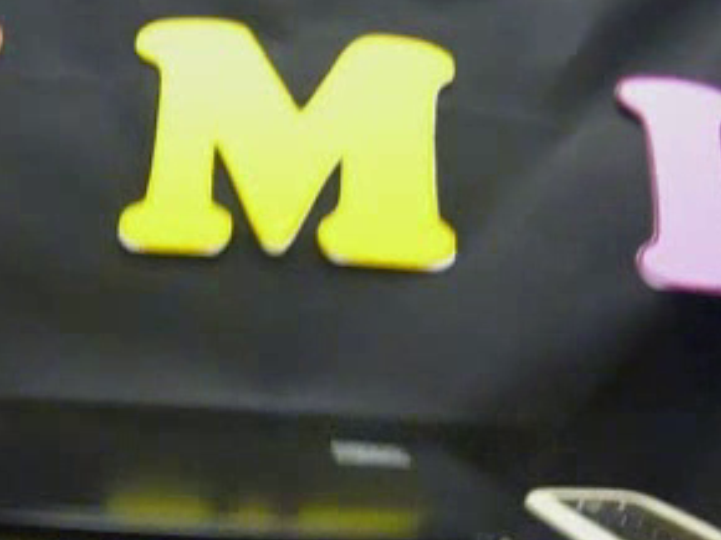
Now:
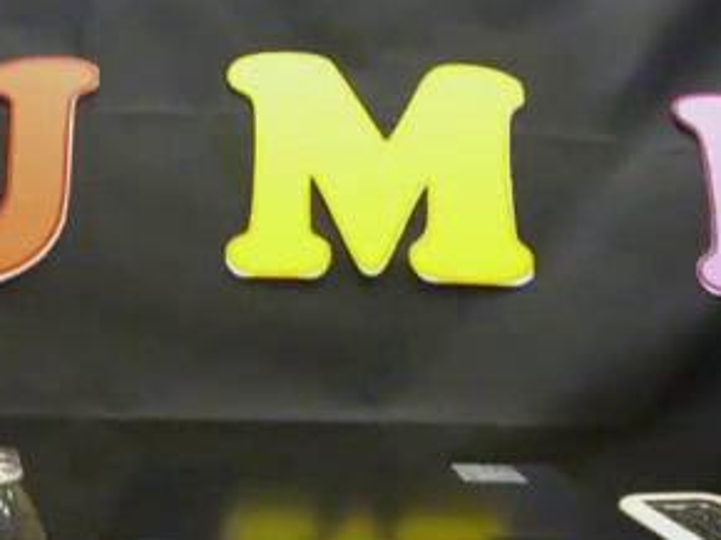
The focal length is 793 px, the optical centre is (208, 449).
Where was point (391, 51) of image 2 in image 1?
[314, 22]
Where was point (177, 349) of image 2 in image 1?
[65, 325]
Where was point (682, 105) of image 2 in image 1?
[626, 89]
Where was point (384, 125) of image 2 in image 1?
[299, 96]
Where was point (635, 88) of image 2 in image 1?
[575, 69]
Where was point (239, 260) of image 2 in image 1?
[133, 231]
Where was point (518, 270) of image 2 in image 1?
[437, 252]
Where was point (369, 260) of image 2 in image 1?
[273, 236]
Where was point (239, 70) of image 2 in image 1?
[149, 37]
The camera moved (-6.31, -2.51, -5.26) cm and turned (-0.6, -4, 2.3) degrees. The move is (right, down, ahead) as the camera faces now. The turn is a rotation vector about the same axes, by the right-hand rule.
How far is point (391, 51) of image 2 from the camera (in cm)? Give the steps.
In image 1: (314, 22)
Lens distortion: too large to triangulate
Depth by eye ≈ 76.6 cm
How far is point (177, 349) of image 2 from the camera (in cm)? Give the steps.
In image 1: (65, 325)
Lens distortion: too large to triangulate
Depth by eye ≈ 82.3 cm
